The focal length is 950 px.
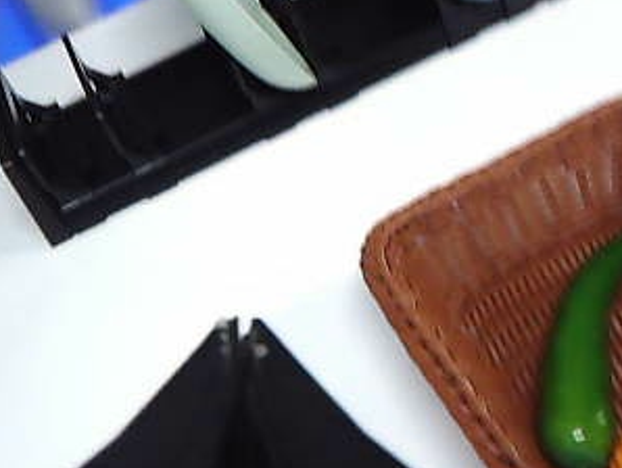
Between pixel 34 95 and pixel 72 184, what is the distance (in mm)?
153

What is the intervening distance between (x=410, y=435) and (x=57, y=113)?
0.359 meters

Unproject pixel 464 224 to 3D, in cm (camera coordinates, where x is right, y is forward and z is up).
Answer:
(8.1, 51.4, 0.5)

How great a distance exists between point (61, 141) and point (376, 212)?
9.44 inches

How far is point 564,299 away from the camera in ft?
1.603

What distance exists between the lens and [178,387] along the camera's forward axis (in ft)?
0.352

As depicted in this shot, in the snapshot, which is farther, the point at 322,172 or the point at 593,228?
the point at 322,172

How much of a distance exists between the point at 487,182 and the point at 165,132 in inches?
9.71

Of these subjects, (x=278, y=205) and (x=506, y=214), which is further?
(x=278, y=205)

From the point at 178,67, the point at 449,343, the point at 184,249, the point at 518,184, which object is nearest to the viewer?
the point at 449,343

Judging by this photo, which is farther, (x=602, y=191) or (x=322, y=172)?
(x=322, y=172)

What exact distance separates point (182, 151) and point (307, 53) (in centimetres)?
10.9

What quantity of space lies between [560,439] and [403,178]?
220 millimetres

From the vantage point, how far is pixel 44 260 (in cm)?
62.9

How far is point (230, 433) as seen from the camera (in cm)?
10.8

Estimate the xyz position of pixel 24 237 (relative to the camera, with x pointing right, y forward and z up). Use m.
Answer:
(-0.199, 0.649, -0.003)

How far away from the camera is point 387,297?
477mm

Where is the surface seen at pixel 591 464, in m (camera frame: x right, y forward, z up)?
(0.119, 0.425, -0.098)

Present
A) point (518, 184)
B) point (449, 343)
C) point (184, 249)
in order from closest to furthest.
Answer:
point (449, 343) → point (518, 184) → point (184, 249)

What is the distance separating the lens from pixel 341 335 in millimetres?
543

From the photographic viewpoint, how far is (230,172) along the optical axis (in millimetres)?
644

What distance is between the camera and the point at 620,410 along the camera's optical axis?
1.534ft

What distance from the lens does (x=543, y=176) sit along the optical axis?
52.0cm
